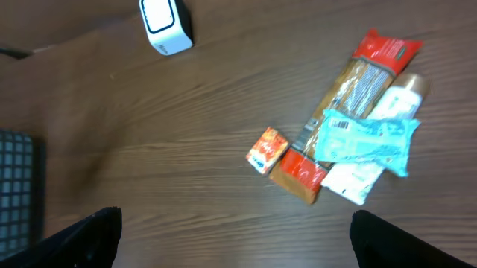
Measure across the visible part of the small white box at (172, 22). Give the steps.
True span ≈ 10.3 cm
Endpoints: (146, 29), (189, 18)
Apparent span = √((189 - 146)² + (29 - 18)²) = 44 px
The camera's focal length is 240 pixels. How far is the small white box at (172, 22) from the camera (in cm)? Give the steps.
Depth = focal length × true span / apparent span = 240 × 10.3 / 44 = 56.2 cm
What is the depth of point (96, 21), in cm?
72.7
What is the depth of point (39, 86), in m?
0.80
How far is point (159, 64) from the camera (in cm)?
60.5
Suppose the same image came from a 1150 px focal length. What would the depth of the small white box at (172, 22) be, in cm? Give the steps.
Depth = focal length × true span / apparent span = 1150 × 10.3 / 44 = 269.2 cm
